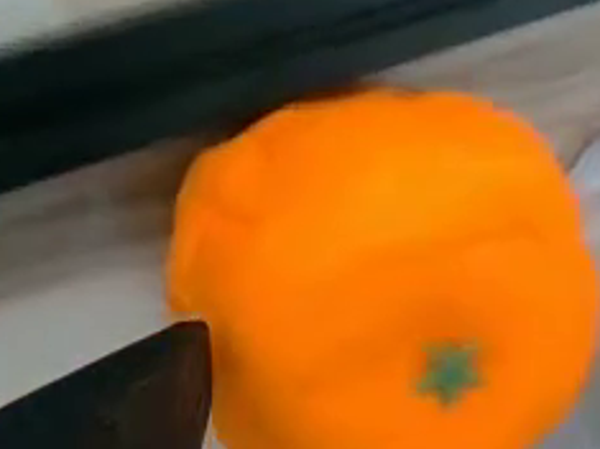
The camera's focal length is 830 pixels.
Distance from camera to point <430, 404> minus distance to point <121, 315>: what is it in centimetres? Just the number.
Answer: -4.4
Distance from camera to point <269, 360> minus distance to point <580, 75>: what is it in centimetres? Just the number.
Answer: -6.1
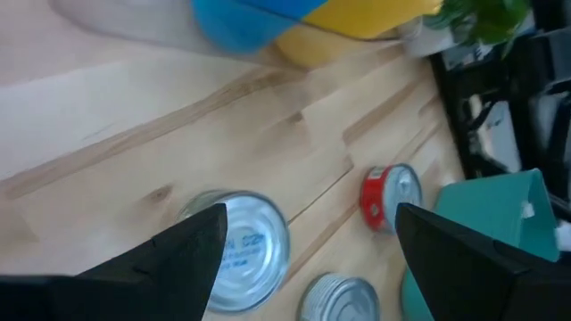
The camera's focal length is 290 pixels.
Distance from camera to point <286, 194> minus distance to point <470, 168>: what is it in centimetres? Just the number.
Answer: -25.6
